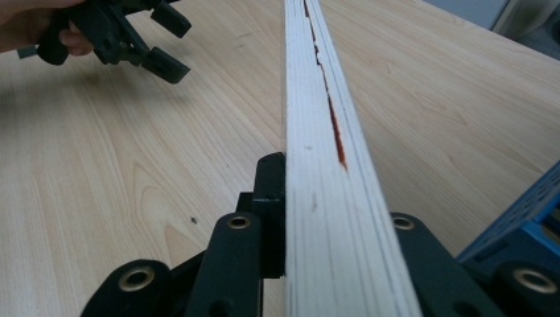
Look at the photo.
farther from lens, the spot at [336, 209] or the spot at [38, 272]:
The spot at [38, 272].
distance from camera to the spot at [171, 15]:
32.7 cm.
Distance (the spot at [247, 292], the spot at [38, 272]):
21.7 cm.
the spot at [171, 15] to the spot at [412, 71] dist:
28.7 cm.
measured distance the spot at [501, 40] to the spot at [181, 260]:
45.9 cm.
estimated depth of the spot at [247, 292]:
5.5 cm.
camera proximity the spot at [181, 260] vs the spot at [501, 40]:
The spot at [181, 260].
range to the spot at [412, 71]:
33.2 cm.
